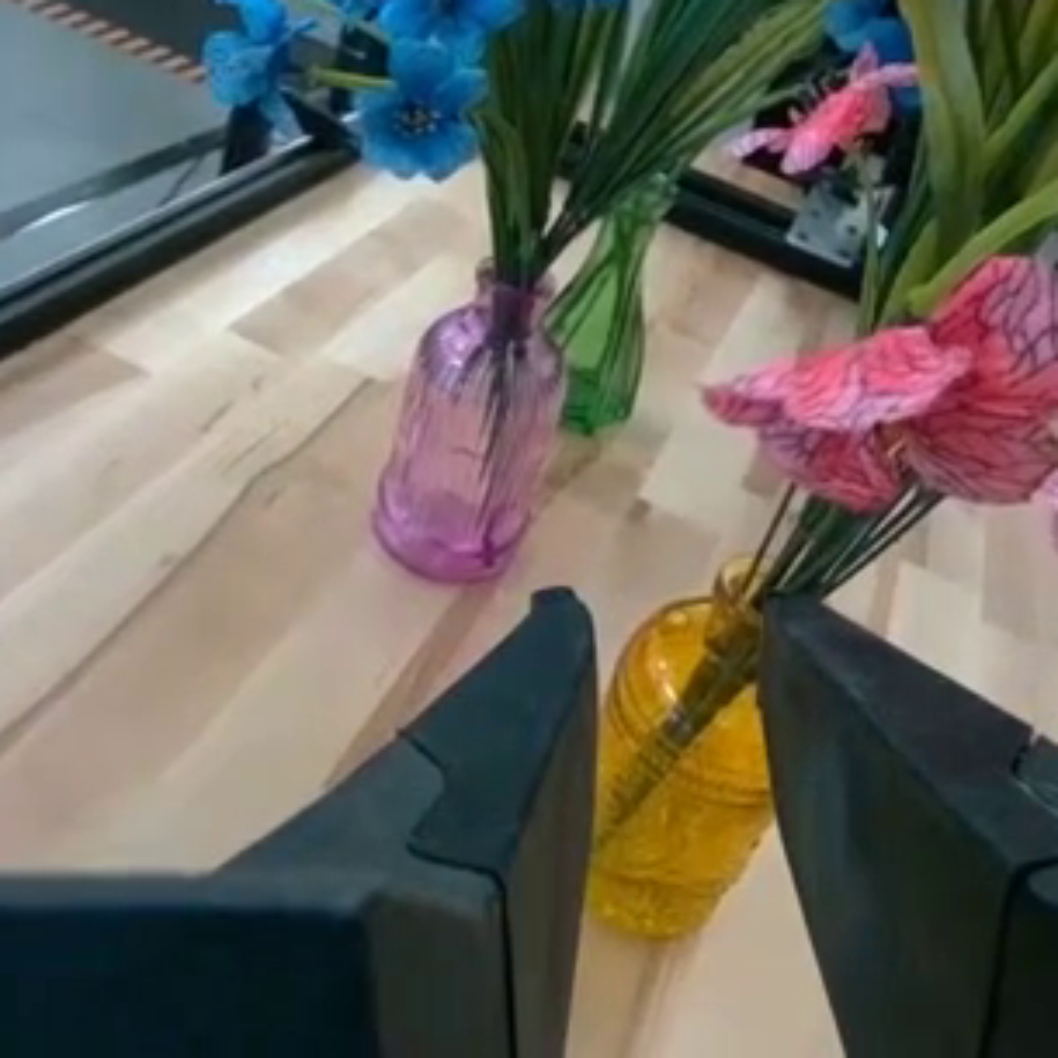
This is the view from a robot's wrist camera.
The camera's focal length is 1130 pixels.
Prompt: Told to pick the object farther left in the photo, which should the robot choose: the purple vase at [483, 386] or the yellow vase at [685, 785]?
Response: the purple vase

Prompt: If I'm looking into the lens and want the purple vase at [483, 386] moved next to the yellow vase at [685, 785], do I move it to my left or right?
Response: left

